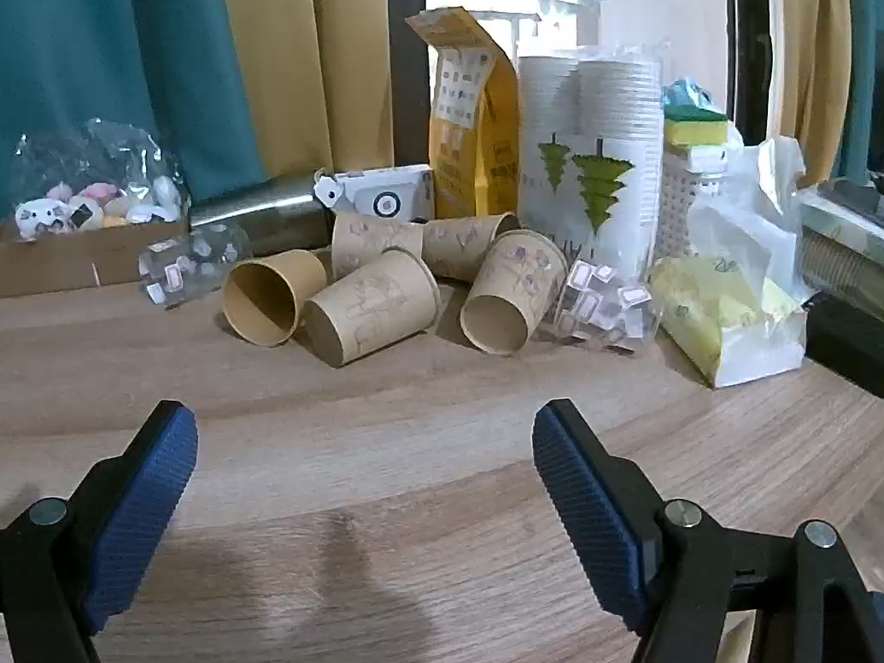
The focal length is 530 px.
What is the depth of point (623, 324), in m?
0.347
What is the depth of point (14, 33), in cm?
48.7
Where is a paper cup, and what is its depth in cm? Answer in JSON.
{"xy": [266, 295], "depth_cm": 45.8}
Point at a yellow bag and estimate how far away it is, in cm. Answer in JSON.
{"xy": [474, 121], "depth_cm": 49.2}
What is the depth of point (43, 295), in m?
0.523
